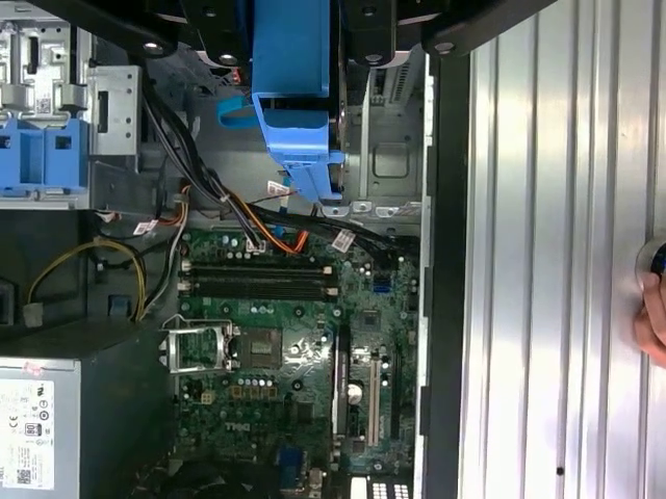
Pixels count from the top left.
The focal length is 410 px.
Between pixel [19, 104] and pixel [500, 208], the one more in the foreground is pixel [19, 104].
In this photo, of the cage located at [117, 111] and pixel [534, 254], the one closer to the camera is the cage located at [117, 111].
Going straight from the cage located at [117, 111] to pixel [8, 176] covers 84mm.
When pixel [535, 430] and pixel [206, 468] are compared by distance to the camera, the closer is pixel [206, 468].
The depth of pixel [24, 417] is 288mm.
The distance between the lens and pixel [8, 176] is 273mm.
